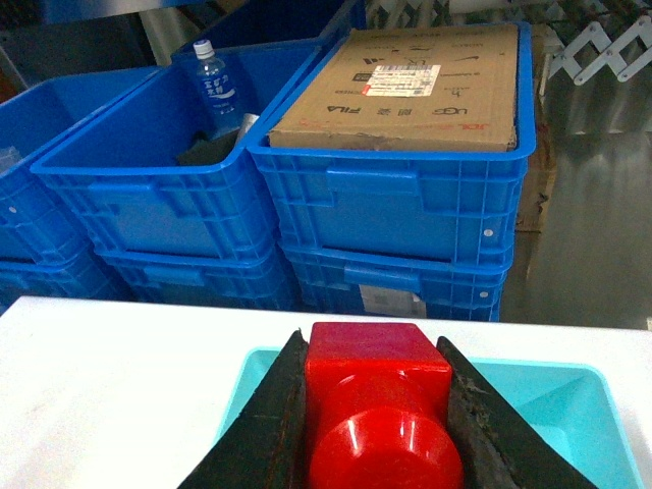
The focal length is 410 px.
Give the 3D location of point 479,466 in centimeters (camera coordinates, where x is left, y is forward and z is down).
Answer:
(-2.6, 7.1, 3.7)

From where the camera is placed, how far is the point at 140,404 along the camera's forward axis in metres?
0.503

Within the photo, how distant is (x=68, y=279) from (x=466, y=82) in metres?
0.678

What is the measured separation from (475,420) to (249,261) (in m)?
0.524

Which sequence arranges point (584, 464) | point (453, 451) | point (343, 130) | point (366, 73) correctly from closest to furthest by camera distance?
point (453, 451), point (584, 464), point (343, 130), point (366, 73)

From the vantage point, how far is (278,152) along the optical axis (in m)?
0.471

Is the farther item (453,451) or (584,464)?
(584,464)

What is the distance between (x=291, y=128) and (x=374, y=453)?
47.8cm

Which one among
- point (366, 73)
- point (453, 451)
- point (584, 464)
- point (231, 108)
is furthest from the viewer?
point (231, 108)

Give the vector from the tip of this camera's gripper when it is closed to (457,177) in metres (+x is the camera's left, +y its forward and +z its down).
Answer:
(-0.122, 0.324, -0.103)

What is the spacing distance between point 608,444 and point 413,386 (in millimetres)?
318

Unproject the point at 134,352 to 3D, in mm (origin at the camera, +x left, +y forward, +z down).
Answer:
(273, 564, 136)

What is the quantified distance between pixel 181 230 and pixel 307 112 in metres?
0.237

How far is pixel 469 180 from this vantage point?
1.388 feet

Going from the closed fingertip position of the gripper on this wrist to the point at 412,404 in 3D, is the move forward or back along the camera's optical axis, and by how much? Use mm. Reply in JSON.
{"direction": "back", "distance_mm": 28}

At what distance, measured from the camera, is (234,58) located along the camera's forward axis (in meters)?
0.789

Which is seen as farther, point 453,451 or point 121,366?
point 121,366

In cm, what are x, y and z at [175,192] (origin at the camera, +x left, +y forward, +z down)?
(19.6, 51.1, -7.8)

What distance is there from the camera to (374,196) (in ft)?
1.566

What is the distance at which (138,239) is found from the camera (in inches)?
24.17

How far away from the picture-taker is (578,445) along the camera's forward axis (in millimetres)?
359

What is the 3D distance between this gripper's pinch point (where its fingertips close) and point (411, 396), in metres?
0.026

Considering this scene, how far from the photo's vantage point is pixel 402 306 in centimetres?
59.4

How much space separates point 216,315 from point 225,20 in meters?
0.784

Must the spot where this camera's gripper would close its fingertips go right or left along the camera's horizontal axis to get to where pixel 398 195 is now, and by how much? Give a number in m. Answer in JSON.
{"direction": "right", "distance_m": 0.067}

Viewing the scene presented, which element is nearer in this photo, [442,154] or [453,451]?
[453,451]

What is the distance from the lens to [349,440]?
0.069m
